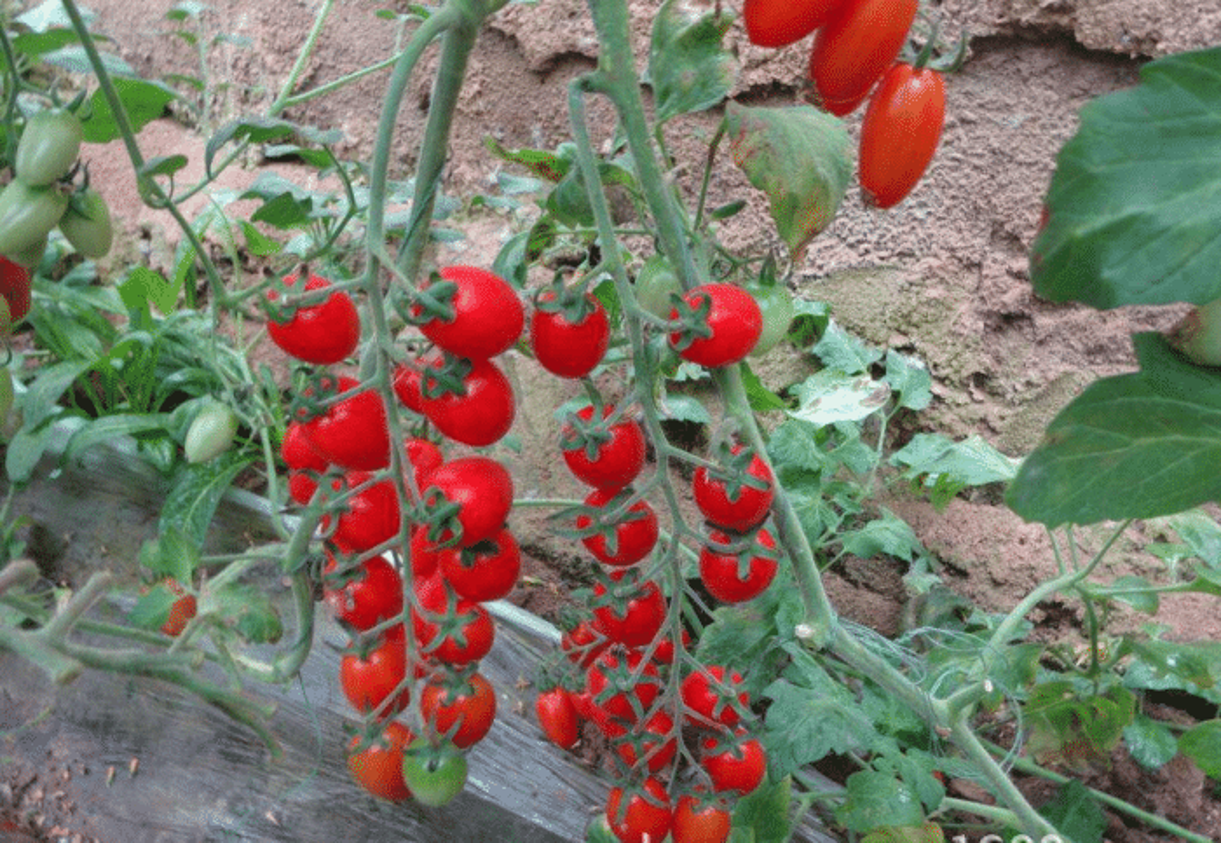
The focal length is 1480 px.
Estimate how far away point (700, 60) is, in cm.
47.7
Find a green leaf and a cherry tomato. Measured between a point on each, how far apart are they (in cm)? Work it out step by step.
Green leaf: pixel (792, 164), depth ≈ 47.1 cm
Cherry tomato: pixel (900, 133), depth ≈ 47.5 cm
Gap across the image ≈ 3.7 cm
Depth gap = 47.5 - 47.1 = 0.4 cm
Distance = √(gap across the image² + depth gap²) = √(3.7² + 0.4²) = 3.7 cm
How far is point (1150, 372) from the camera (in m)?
0.434
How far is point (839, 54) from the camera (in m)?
0.465
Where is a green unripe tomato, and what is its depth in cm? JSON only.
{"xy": [47, 147], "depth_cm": 52.7}
